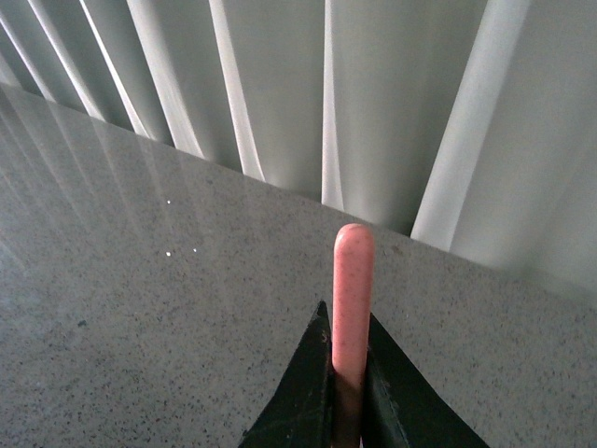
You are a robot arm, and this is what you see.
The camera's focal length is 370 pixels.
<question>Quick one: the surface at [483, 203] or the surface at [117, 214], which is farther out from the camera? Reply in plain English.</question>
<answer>The more distant is the surface at [117, 214].</answer>
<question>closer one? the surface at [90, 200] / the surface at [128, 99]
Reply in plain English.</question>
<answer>Closer: the surface at [90, 200]</answer>
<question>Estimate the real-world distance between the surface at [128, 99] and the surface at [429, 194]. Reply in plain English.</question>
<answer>20.1 in or so.</answer>
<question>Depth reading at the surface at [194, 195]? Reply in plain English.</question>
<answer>Depth: 20.3 in.</answer>
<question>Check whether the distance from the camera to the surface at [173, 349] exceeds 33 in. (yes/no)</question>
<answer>no</answer>
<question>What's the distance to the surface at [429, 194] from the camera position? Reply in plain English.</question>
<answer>14.7 in from the camera.</answer>
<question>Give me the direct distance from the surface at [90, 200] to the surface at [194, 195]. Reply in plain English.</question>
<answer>Around 6.0 in, point to point.</answer>
